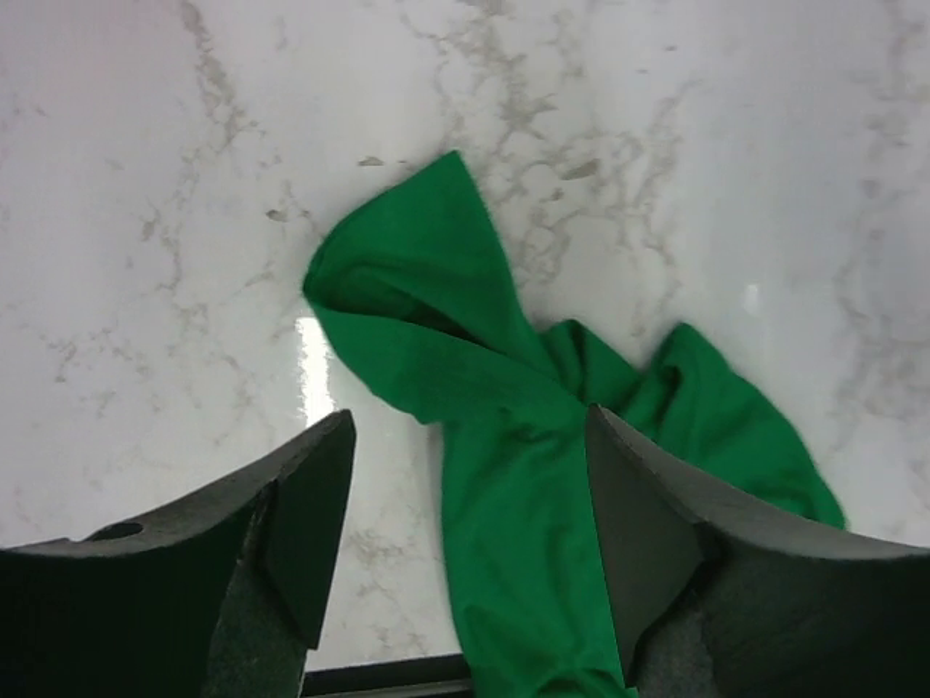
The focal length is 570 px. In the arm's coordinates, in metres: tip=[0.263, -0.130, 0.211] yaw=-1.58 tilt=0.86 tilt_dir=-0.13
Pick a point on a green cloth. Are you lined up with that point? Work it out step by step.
Green cloth: pixel (409, 287)
Spot straight below the gripper: (427, 378)
Error right in the picture ~ -0.008 m
Error up in the picture ~ 0.050 m
Picture right, in the arm's axes = (cos(yaw), sin(yaw)) = (cos(-1.58), sin(-1.58)) = (-0.009, -1.000)
Picture up, in the arm's axes = (-sin(yaw), cos(yaw)) = (1.000, -0.009)
Move = error right * picture right + error up * picture up = -0.008 * (-0.009, -1.000) + 0.050 * (1.000, -0.009) = (0.050, 0.008) m
Target = tip + move = (0.263, -0.130) + (0.050, 0.008) = (0.313, -0.122) m
Length of the move = sqrt(0.050**2 + 0.008**2) = 0.051 m
Lined up (within 0.02 m)? 0.051 >= 0.02, so no
